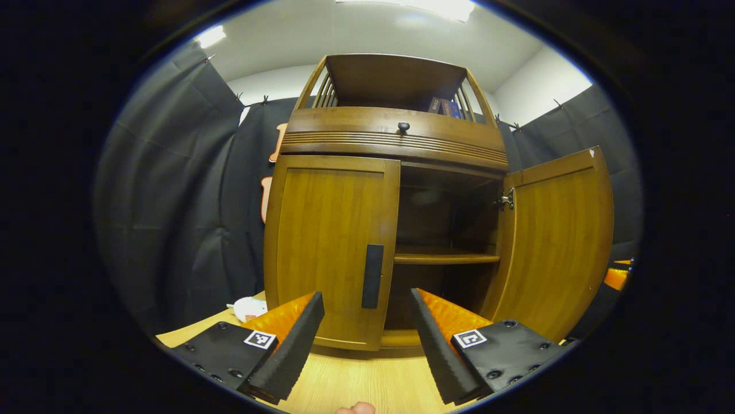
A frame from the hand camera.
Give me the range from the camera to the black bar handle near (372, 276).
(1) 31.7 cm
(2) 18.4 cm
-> (1) 31.7 cm
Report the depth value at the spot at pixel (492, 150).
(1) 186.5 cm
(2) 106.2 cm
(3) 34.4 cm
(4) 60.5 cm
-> (3) 34.4 cm
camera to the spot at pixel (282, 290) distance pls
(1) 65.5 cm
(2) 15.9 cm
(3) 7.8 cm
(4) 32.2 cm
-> (4) 32.2 cm
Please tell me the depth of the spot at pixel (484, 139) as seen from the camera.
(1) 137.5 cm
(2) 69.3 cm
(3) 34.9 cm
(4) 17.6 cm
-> (3) 34.9 cm
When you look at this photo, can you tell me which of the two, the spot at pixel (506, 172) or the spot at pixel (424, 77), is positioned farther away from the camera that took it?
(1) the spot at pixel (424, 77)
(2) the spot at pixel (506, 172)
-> (1) the spot at pixel (424, 77)
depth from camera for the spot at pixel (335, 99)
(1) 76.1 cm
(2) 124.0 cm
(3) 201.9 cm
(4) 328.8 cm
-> (1) 76.1 cm
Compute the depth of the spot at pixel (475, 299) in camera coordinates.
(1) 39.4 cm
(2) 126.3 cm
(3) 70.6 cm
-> (1) 39.4 cm
